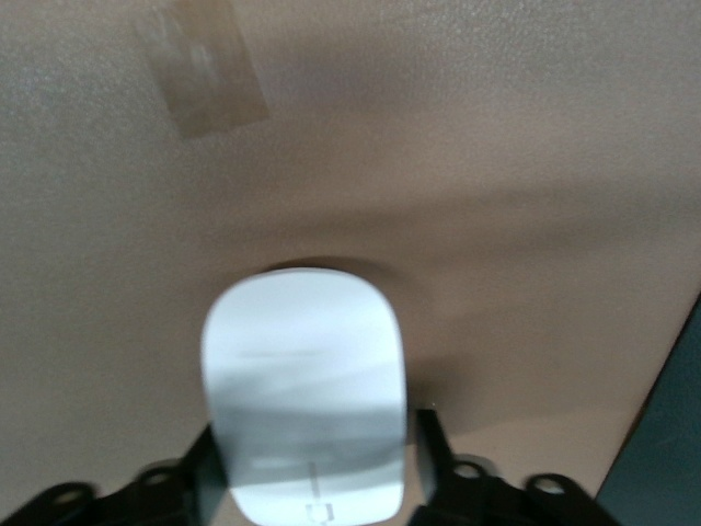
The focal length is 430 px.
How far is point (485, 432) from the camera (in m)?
0.158
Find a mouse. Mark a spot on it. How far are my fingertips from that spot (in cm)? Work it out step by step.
Where the fingertips would meet: pixel (327, 428), depth ≈ 16.4 cm
Mouse: pixel (303, 395), depth ≈ 12.7 cm
Ahead = object depth − fingertip depth = 12.7 − 16.4 = -3.7 cm
Right of the fingertips ≈ -0.5 cm
Down from the fingertips ≈ -2.4 cm
Straight-line distance = √(ahead² + right² + down²) = √((-3.7)² + (-0.5)² + (-2.4)²) = 4.4 cm
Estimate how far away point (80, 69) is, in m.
0.101
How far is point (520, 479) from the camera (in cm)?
17.1
